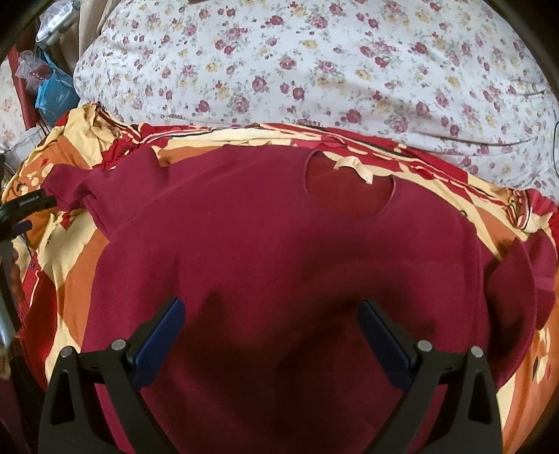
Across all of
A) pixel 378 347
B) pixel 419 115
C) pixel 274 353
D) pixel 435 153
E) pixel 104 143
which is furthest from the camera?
pixel 104 143

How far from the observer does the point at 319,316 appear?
0.393 feet

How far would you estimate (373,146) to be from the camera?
0.875 feet

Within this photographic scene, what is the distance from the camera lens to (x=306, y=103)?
28.3 centimetres

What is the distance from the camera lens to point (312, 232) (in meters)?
0.167

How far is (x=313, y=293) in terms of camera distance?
0.128 metres

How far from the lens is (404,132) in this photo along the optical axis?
10.19 inches

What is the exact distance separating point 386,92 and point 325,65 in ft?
0.331

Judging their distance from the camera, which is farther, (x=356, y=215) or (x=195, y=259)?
(x=356, y=215)

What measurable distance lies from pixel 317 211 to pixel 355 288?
0.270 ft

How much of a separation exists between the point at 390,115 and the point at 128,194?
0.367 metres

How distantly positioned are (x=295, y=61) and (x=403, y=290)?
34.5 cm

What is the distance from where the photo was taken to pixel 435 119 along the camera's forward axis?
21.6 centimetres

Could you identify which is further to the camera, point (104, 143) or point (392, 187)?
point (104, 143)

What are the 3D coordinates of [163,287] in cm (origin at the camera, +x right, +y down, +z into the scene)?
(-7.7, 3.5, 14.0)

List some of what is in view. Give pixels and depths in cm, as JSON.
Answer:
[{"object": "maroon shirt", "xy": [266, 244], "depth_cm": 16.1}]

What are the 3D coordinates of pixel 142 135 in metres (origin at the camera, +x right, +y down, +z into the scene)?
(-0.282, -0.227, 0.372)

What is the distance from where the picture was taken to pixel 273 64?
0.263 meters
